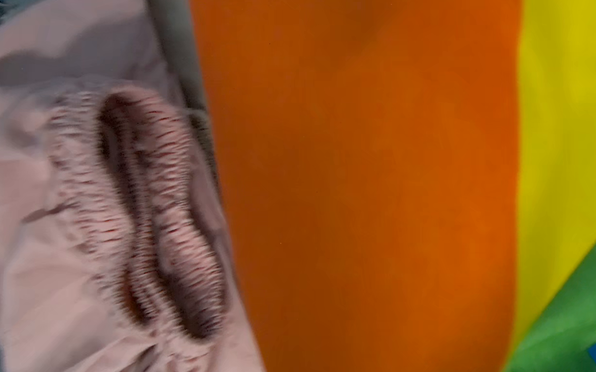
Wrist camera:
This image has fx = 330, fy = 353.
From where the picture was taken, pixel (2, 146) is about 22.2 centimeters away.
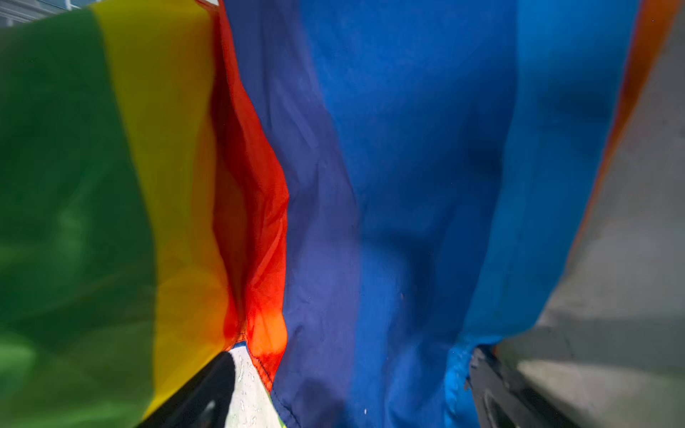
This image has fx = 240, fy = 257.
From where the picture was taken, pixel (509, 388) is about 7.1 centimeters away.
